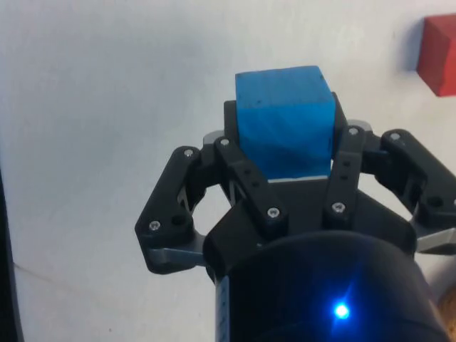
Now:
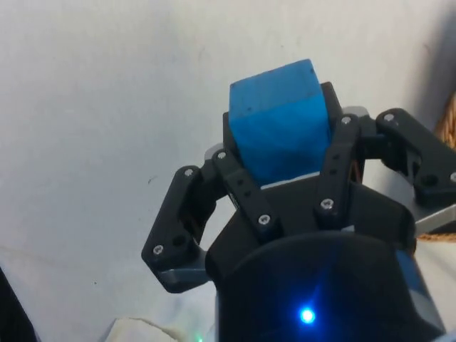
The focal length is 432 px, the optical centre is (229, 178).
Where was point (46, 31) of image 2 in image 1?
[176, 116]
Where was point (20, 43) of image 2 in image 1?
[144, 120]
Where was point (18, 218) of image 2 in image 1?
[61, 264]
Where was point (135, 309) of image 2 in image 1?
out of view
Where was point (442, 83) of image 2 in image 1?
out of view
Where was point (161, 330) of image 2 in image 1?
out of view
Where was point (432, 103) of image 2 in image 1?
out of view
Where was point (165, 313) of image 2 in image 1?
out of view
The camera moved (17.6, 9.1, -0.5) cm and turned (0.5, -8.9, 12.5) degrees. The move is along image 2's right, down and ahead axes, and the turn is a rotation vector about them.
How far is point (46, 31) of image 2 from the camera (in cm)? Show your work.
In image 1: (176, 116)
Lens distortion: small
With the camera's turn undone = (176, 116) rotated by (-0.5, 8.9, -12.5) degrees = (231, 126)
Disparity in x = 231 - 46 = 185 px
Pixels from centre = 231 - 229 = 2 px
Depth = (focal length × move right - pixels from centre × move ahead) / disparity = (432 × 17.6 - 2 × (-0.5)) / 185 = (7603.2 - (-1)) / 185 = 7604.2 / 185 = 41.1 cm
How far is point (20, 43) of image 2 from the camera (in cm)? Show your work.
In image 1: (144, 120)
Lens distortion: small
With the camera's turn undone = (144, 120) rotated by (-0.5, 8.9, -12.5) degrees = (202, 137)
Disparity in x = 202 - 20 = 182 px
Pixels from centre = 202 - 229 = -27 px
Depth = (focal length × move right - pixels from centre × move ahead) / disparity = (432 × 17.6 - (-27) × (-0.5)) / 182 = (7603.2 - 13.5) / 182 = 7589.7 / 182 = 41.7 cm
